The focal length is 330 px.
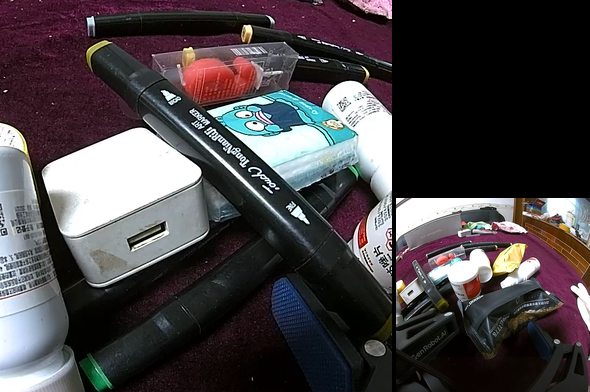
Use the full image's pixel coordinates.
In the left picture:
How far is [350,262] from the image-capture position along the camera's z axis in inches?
3.38

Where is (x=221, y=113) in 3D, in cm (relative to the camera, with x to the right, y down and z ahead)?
(1.2, -3.6, 14.3)

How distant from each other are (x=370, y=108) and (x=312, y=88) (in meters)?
0.058

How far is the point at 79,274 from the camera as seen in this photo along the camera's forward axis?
3.97 inches

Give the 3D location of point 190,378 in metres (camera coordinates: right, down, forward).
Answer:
(0.001, 0.061, 0.098)

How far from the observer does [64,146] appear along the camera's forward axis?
0.467 feet

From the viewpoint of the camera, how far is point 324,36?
262 millimetres

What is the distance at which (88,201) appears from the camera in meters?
0.088

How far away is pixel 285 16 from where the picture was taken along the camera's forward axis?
0.893 feet

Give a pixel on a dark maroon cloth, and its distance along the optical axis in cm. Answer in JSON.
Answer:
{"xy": [1, 36], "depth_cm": 18.9}

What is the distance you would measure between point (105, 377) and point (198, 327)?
0.032 meters

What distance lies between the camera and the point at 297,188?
0.124 m

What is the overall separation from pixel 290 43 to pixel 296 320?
0.642 feet

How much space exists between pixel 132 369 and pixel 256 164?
0.071 meters

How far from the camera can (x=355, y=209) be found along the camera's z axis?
0.152 metres

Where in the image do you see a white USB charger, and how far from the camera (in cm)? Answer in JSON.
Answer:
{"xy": [129, 207], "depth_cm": 8.7}

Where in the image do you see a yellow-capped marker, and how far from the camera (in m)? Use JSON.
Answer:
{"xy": [236, 170], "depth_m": 0.095}

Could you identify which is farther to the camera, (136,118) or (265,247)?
(136,118)

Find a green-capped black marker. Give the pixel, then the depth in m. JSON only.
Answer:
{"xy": [177, 324], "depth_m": 0.095}

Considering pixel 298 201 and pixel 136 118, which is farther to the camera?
pixel 136 118

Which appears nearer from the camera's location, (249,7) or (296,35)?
(296,35)
